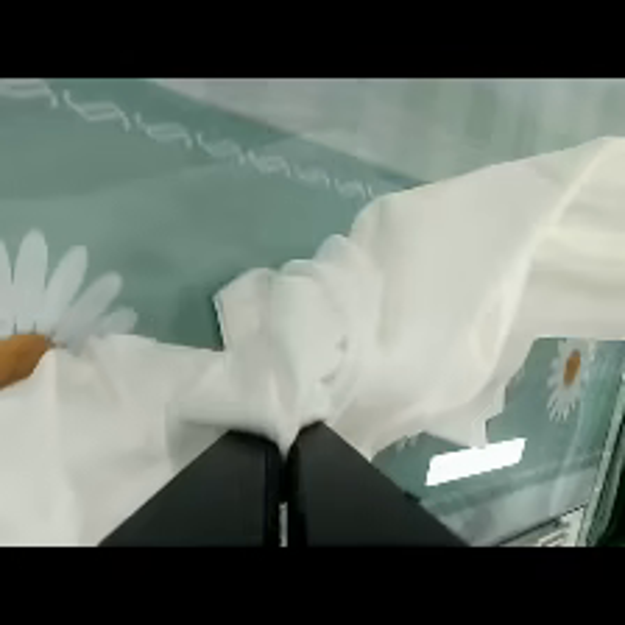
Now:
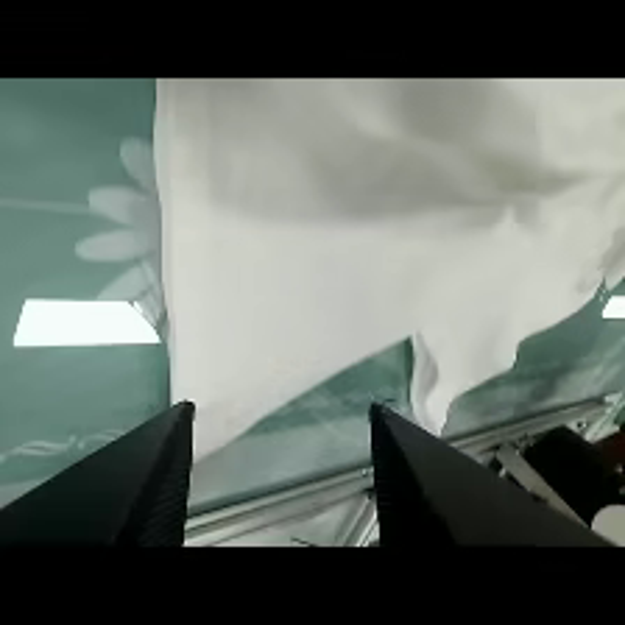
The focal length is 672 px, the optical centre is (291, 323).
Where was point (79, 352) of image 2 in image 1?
out of view
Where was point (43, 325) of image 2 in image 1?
out of view
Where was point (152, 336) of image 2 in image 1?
out of view
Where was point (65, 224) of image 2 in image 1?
out of view
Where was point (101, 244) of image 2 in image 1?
out of view
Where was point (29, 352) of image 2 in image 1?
out of view
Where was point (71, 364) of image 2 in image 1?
out of view
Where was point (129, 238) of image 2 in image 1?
out of view
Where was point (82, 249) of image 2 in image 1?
out of view
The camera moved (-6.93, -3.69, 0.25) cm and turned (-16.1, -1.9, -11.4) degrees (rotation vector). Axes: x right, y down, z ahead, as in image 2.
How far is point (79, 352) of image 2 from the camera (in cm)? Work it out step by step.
Match in image 1: out of view, so can't triangulate
Depth: about 26.6 cm
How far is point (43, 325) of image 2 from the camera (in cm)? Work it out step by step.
Match in image 1: out of view, so can't triangulate
Depth: about 24.8 cm
